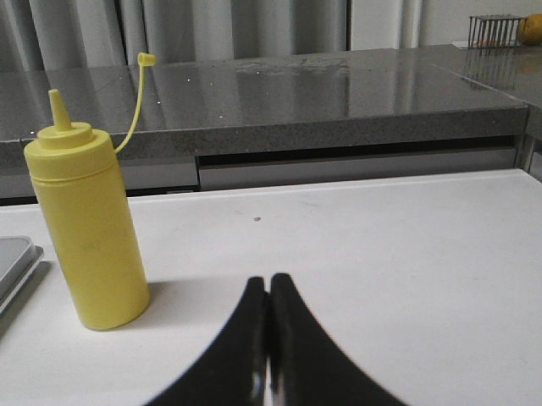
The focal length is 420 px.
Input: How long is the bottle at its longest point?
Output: approximately 0.200 m
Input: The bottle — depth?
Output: approximately 0.307 m
